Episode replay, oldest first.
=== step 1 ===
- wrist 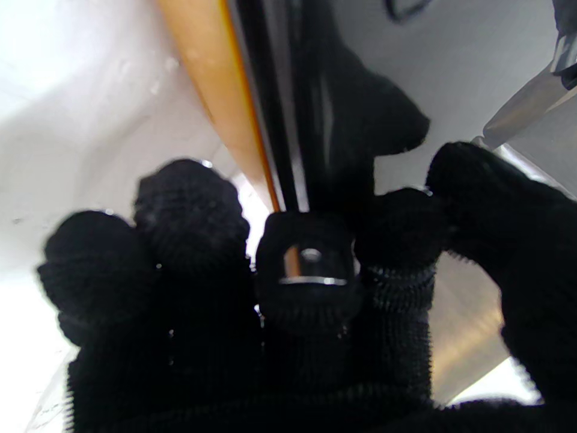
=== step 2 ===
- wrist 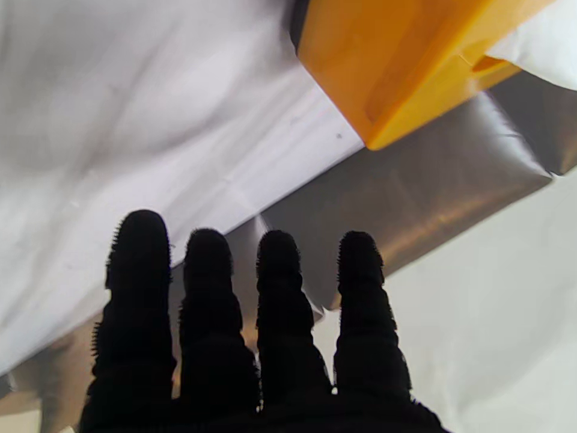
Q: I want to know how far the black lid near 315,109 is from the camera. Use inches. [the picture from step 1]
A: 2.8
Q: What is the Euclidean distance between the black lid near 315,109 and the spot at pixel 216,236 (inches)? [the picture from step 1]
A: 1.5
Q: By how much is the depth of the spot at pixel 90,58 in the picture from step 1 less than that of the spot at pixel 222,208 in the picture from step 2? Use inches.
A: 11.1
